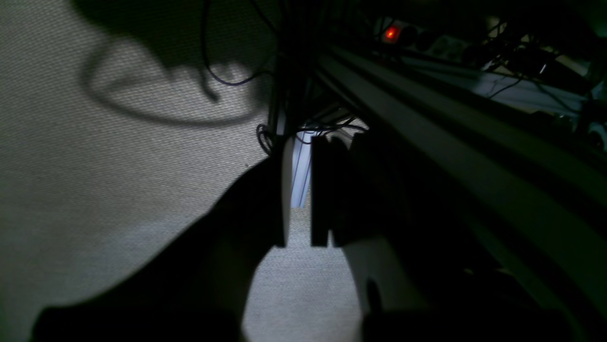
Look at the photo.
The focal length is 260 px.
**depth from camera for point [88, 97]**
51.4 centimeters

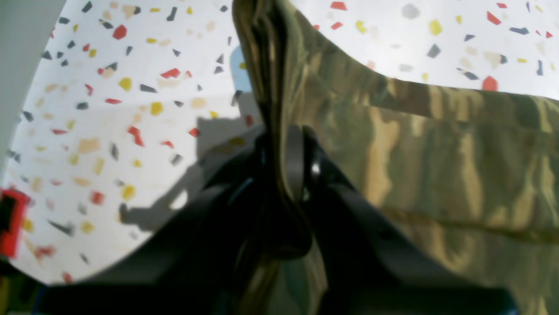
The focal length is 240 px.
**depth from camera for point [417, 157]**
16.7 centimeters

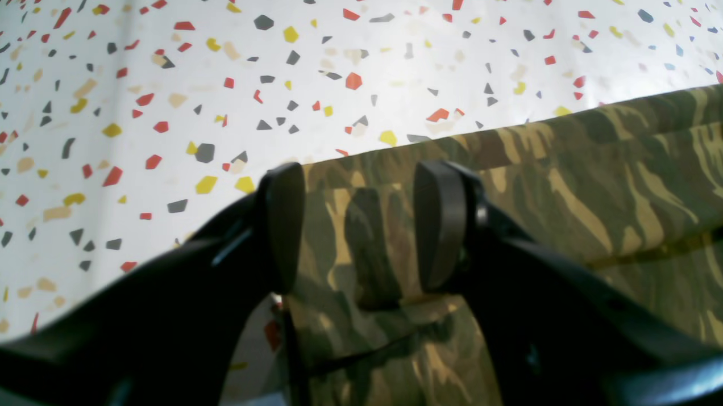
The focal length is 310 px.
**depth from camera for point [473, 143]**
19.8 centimeters

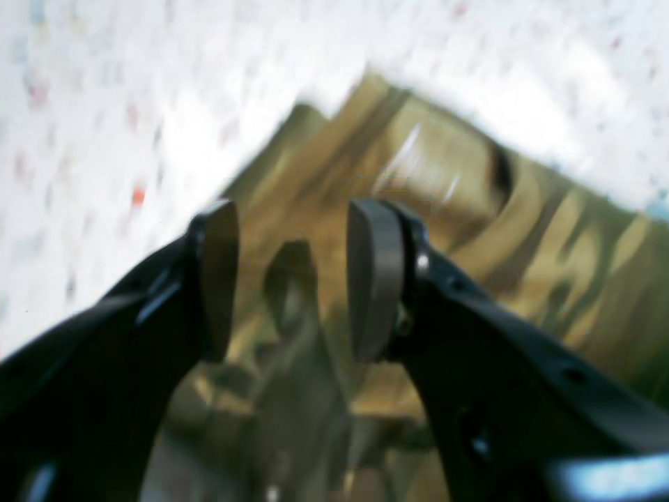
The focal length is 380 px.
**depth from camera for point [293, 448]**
16.8 centimeters

